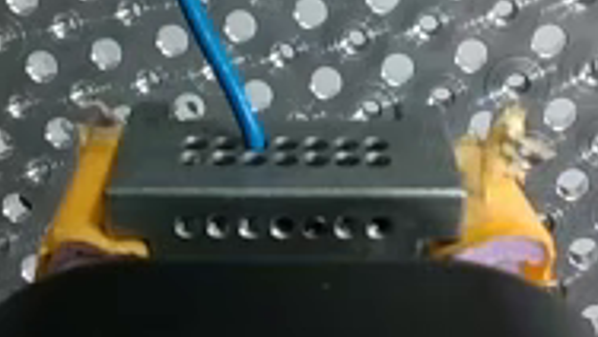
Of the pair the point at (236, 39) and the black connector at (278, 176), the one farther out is the point at (236, 39).
